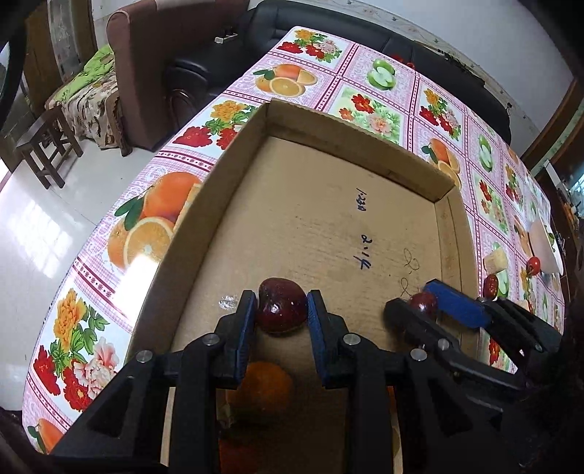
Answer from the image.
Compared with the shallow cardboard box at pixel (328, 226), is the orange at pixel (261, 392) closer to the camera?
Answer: yes
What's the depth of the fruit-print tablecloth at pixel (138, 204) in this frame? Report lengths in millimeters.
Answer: Depth: 146 mm.
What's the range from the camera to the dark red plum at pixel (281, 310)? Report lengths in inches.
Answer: It's roughly 4.3 in from the lens.
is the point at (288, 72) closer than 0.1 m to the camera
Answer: no
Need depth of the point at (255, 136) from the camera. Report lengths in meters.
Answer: About 0.171 m.
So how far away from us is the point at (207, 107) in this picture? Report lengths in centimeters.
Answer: 21.0 cm, roughly.
